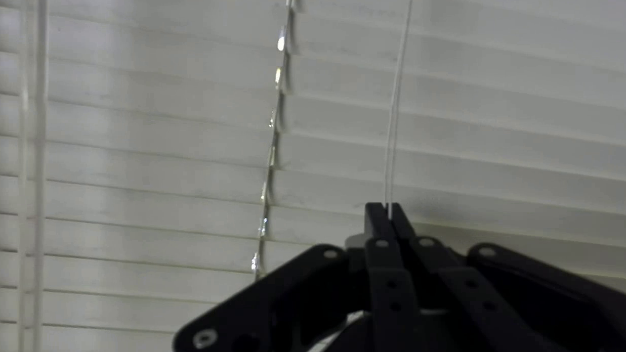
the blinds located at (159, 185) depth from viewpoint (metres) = 0.185
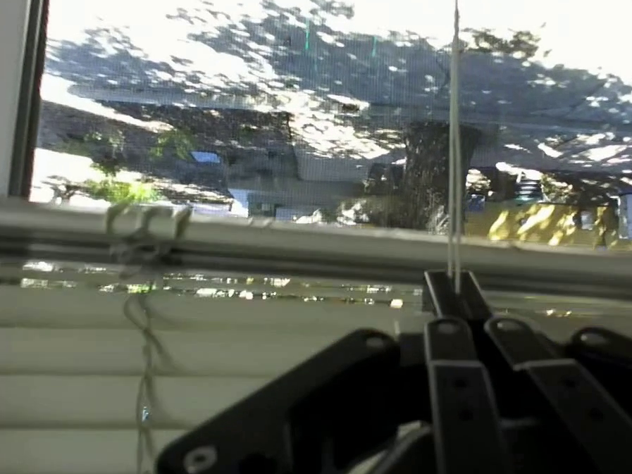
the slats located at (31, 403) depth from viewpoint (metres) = 0.197
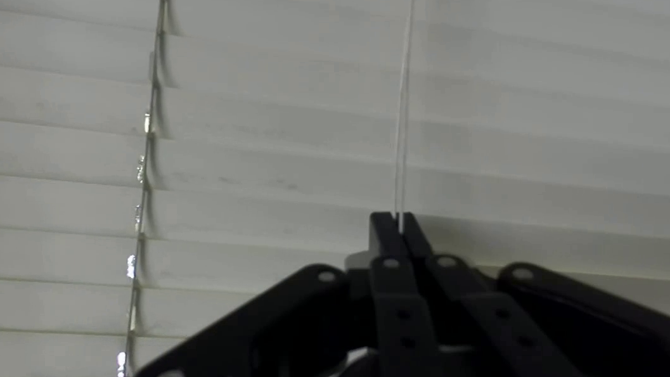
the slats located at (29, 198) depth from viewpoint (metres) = 0.164
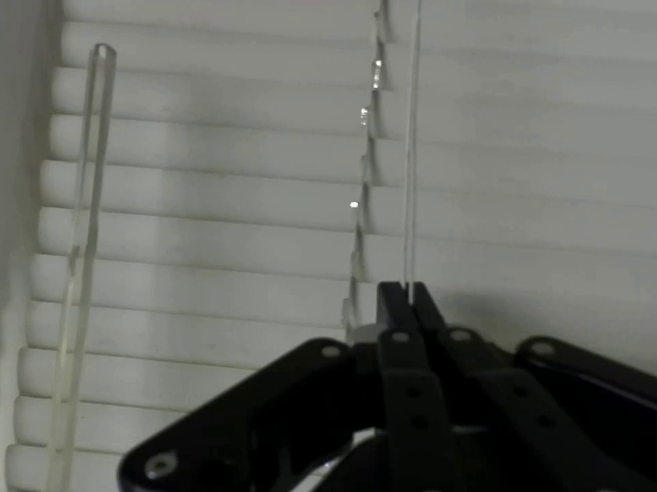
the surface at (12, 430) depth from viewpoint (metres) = 0.197
